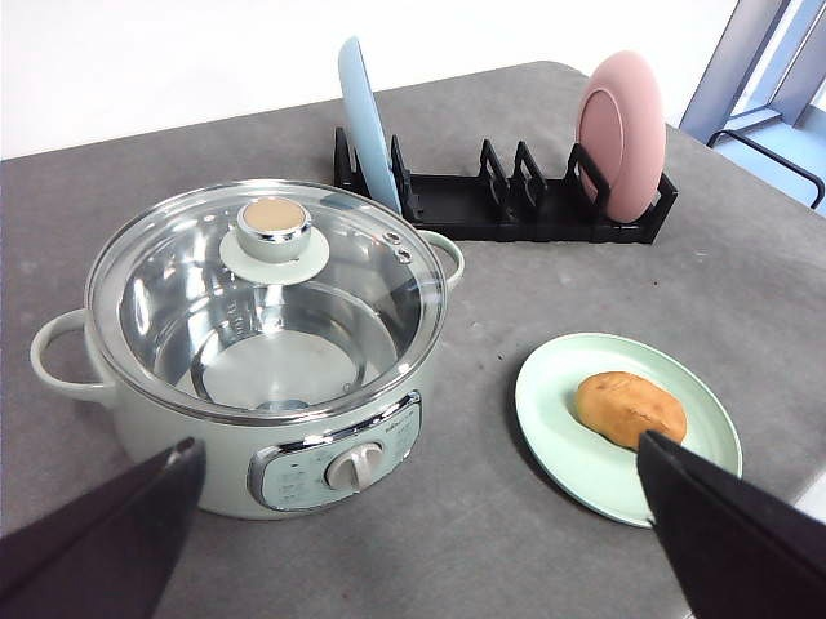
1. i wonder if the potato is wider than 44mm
Yes
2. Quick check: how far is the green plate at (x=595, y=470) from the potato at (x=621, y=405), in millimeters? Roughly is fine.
Approx. 60mm
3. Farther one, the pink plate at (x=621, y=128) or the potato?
The pink plate
